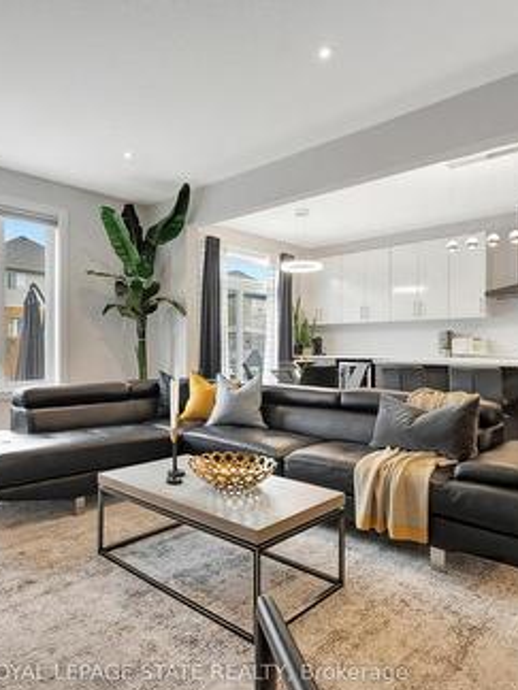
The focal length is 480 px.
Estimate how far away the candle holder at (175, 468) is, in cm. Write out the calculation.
Opposite edges: (179, 427), (172, 485)
Physical span ≈ 29.3 cm
Apparent span = √((179 - 172)² + (485 - 427)²) = 58 px
Distance = focal length × physical span / apparent span = 480 × 29.3 / 58 = 242.5 cm
